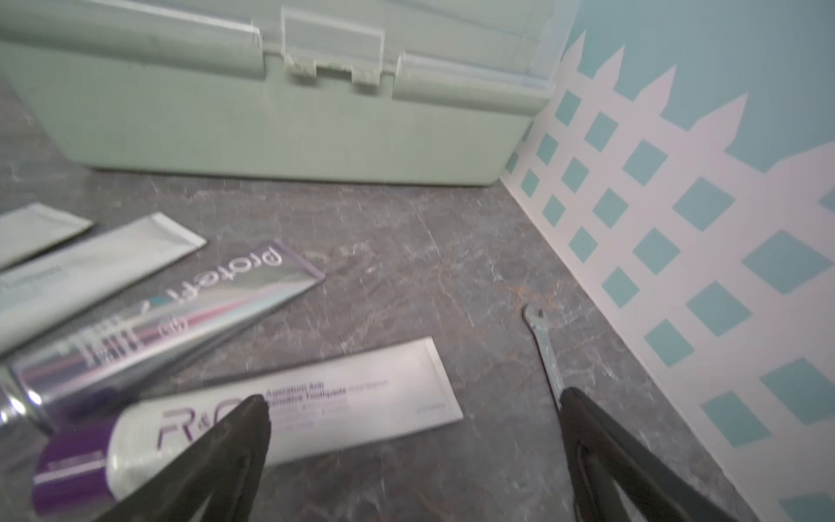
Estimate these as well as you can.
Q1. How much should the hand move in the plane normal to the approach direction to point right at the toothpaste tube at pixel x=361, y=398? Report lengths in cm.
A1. Left 2.7 cm, then down 4.1 cm.

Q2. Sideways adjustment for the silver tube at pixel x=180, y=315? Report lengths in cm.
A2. Left 12.1 cm.

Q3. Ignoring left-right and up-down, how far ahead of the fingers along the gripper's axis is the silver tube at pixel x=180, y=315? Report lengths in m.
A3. 0.059 m.

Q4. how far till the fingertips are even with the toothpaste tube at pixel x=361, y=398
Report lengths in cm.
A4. 4.1 cm.

